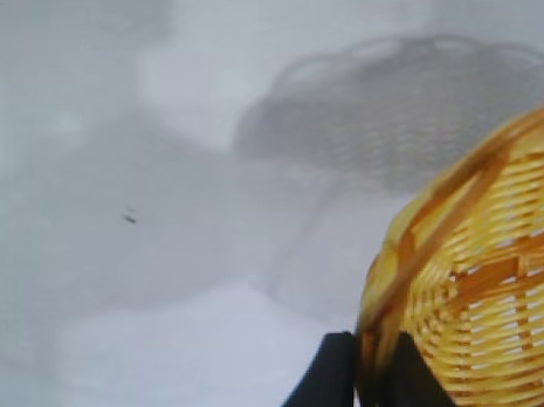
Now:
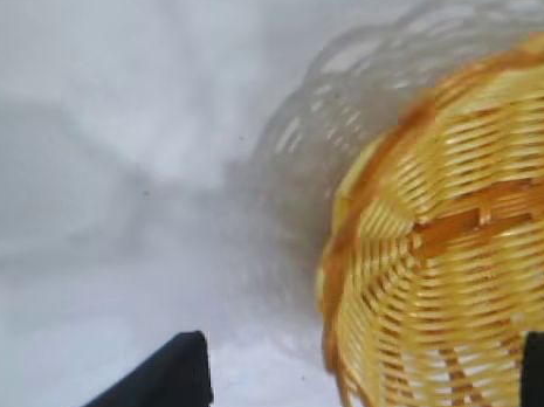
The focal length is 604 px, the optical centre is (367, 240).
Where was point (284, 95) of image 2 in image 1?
[336, 177]
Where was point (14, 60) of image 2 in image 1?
[179, 189]
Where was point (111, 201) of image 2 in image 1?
[240, 259]
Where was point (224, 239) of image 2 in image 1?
[310, 272]
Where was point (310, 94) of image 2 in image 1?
[353, 173]
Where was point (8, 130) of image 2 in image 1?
[181, 227]
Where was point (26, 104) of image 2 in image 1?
[188, 212]
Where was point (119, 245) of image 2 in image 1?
[248, 283]
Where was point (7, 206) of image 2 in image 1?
[184, 269]
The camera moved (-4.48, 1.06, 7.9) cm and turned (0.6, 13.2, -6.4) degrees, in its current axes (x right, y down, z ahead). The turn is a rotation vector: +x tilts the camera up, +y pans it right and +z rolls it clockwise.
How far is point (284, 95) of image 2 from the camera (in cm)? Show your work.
In image 1: (336, 177)
Lens distortion: small
With the camera's turn undone = (336, 177) rotated by (-0.6, -13.2, 6.4) degrees = (200, 170)
Parallax in x = 200 - 284 = -84 px
Pixels from centre = 200 - 367 = -167 px
Depth = (focal length * move right - pixels from centre * move ahead) / parallax = (604 * (-4.48) - (-167) * 7.9) / (-84) = (-2705.92 - (-1319.3)) / (-84) = -1386.62 / (-84) = 16.5 cm
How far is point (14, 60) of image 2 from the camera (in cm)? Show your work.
In image 1: (179, 189)
Lens distortion: small
With the camera's turn undone = (179, 189) rotated by (-0.6, -13.2, 6.4) degrees = (20, 159)
Parallax in y = 159 - 60 = 99 px
Pixels from centre = 159 - 240 = -81 px
Depth = (focal length * move down - pixels from centre * move ahead) / parallax = (604 * 1.06 - (-81) * 7.9) / 99 = (640.24 - (-639.9)) / 99 = 1280.14 / 99 = 12.9 cm
